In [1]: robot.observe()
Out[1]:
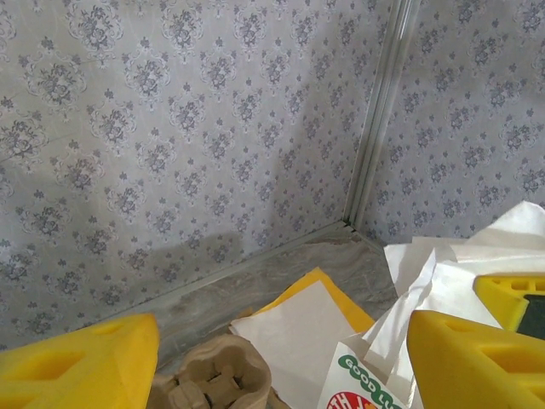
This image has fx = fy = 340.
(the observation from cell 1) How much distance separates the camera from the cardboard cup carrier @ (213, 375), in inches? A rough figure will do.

18 inches

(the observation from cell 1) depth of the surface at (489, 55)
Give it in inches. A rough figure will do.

24 inches

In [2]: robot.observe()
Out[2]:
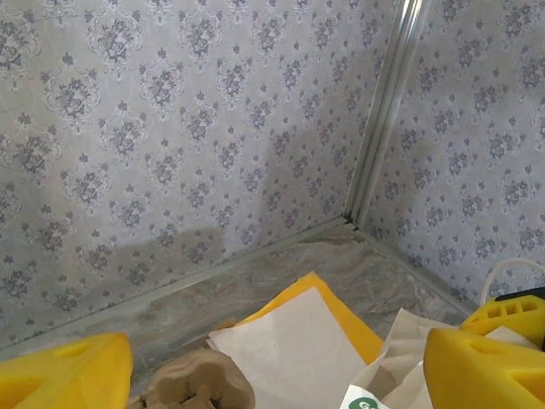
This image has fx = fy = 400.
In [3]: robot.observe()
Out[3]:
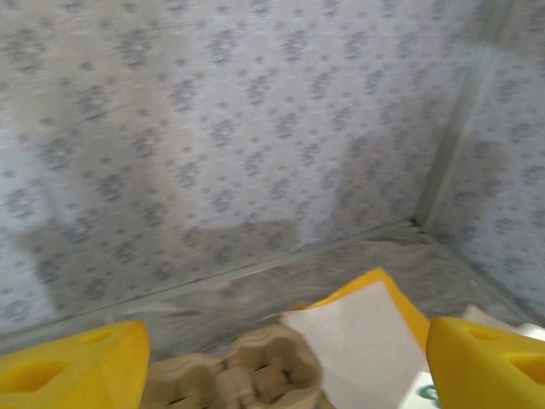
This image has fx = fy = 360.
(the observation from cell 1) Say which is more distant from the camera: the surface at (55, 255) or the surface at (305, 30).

The surface at (305, 30)

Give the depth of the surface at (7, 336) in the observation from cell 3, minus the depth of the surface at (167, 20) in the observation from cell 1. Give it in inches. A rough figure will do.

5 inches

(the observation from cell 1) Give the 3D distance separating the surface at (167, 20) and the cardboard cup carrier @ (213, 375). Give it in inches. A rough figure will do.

20 inches

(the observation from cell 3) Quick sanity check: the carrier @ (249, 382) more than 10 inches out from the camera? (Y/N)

Y

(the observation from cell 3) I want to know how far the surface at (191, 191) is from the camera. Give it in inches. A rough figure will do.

24 inches

